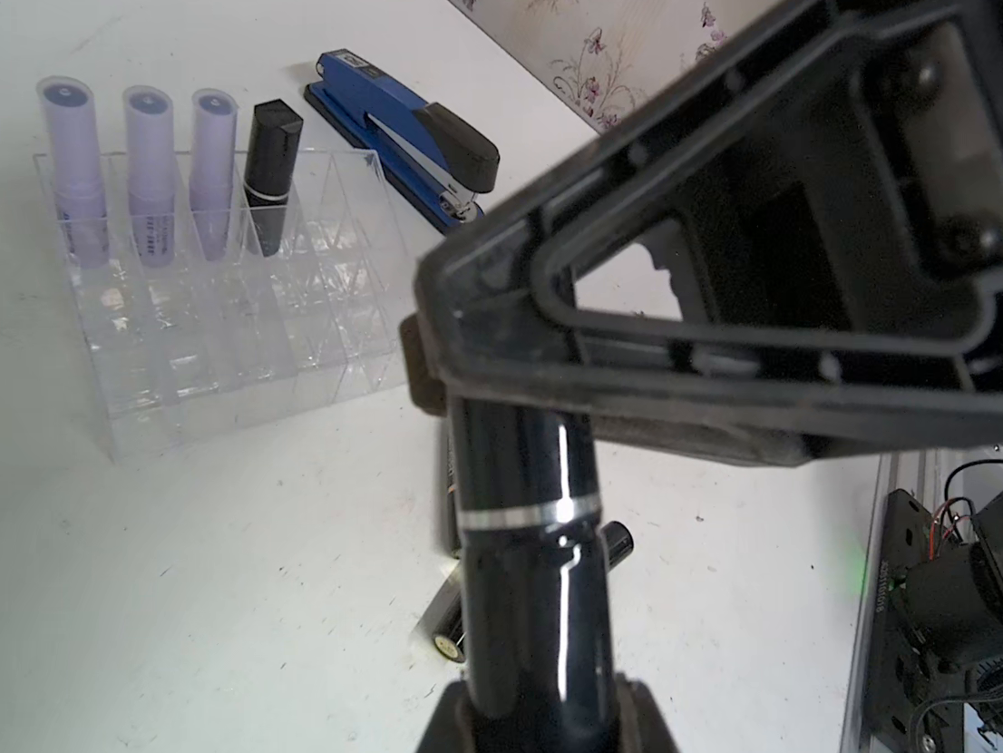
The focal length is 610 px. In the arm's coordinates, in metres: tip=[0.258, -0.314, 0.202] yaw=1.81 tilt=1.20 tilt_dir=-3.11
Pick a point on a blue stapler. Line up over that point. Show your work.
Blue stapler: pixel (398, 138)
Going straight down, the gripper lands at: (553, 709)
Offset right in the picture ≈ -0.033 m
Offset up in the picture ≈ 0.361 m
Picture right, in the arm's axes = (cos(yaw), sin(yaw)) = (cos(1.81), sin(1.81)) = (-0.237, 0.972)
Picture up, in the arm's axes = (-sin(yaw), cos(yaw)) = (-0.972, -0.237)
Move = offset right × picture right + offset up × picture up = -0.033 × (-0.237, 0.972) + 0.361 × (-0.972, -0.237) = (-0.343, -0.118) m
Goal = tip + move = (0.258, -0.314) + (-0.343, -0.118) = (-0.085, -0.432) m
Distance to move = √((-0.343)² + (-0.118)²) = 0.363 m
Lined up to begin with (within 0.02 m)? 0.363 ≥ 0.02, so no
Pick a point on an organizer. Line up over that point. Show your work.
Organizer: pixel (221, 393)
Going straight down, the gripper lands at: (553, 709)
Offset right in the picture ≈ -0.080 m
Offset up in the picture ≈ 0.155 m
Picture right, in the arm's axes = (cos(yaw), sin(yaw)) = (cos(1.81), sin(1.81)) = (-0.237, 0.972)
Picture up, in the arm's axes = (-sin(yaw), cos(yaw)) = (-0.972, -0.237)
Move = offset right × picture right + offset up × picture up = -0.080 × (-0.237, 0.972) + 0.155 × (-0.972, -0.237) = (-0.132, -0.114) m
Goal = tip + move = (0.258, -0.314) + (-0.132, -0.114) = (0.126, -0.428) m
Distance to move = √((-0.132)² + (-0.114)²) = 0.174 m
Lined up to begin with (within 0.02 m)? 0.174 ≥ 0.02, so no
